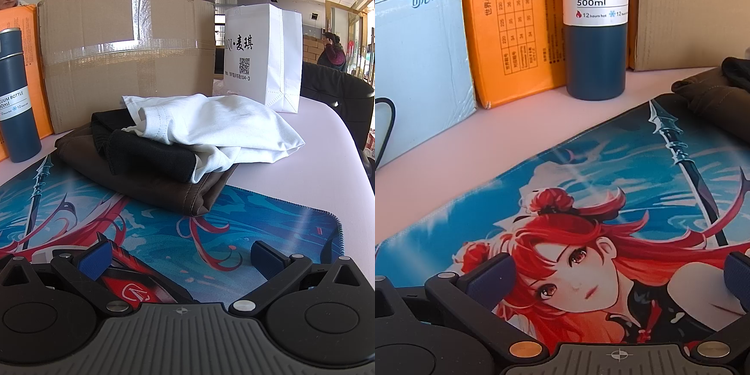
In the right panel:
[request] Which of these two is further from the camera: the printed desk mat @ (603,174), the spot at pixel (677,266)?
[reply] printed desk mat @ (603,174)
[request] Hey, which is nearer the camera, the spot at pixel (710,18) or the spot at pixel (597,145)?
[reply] spot at pixel (597,145)
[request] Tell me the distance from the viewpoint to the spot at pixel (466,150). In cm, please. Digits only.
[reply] 26.5
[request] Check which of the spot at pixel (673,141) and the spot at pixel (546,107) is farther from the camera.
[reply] spot at pixel (546,107)
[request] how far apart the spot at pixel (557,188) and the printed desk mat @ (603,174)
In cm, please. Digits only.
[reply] 3.3
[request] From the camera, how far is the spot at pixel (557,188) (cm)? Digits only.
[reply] 21.2
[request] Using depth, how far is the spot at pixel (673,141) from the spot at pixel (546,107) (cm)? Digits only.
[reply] 13.7
